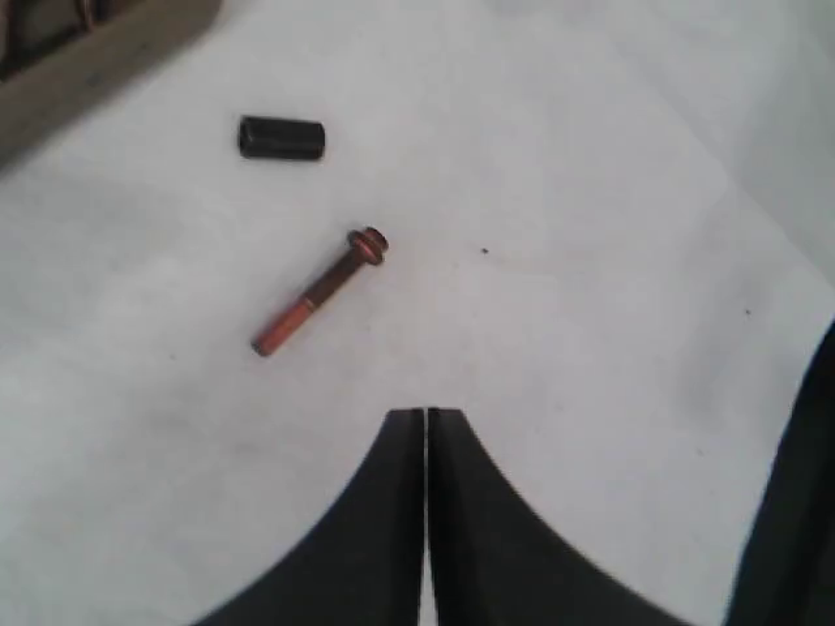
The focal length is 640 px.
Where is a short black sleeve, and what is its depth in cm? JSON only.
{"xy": [282, 136], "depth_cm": 28.9}
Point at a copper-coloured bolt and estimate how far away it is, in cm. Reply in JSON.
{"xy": [320, 292], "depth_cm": 28.9}
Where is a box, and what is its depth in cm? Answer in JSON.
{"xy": [93, 52], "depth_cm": 21.8}
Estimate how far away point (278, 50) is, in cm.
31.0
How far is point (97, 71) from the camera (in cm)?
23.2
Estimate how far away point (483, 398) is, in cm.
33.2
